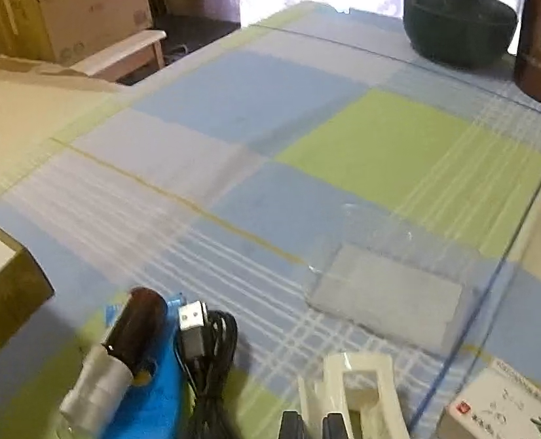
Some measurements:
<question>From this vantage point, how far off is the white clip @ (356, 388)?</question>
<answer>Around 17.3 cm.</answer>
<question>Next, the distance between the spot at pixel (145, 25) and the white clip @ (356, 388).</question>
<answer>Around 171.2 cm.</answer>
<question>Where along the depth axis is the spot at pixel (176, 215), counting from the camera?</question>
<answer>Around 32.3 cm.</answer>
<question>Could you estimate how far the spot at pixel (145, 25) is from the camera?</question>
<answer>Around 162.7 cm.</answer>
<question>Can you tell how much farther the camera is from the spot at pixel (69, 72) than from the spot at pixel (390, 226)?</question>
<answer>Around 101.0 cm.</answer>
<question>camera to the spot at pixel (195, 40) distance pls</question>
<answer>Around 176.3 cm.</answer>
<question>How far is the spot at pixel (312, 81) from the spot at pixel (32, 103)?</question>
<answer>Around 101.4 cm.</answer>
